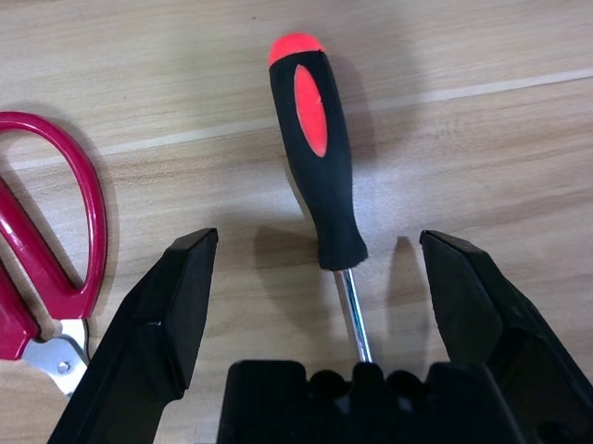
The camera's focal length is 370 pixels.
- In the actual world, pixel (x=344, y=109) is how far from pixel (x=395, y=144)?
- 1.0 inches.
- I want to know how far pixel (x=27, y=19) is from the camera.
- 5.9 inches.
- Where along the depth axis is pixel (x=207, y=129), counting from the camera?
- 5.7 inches.
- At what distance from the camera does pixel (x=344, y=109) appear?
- 5.7 inches.
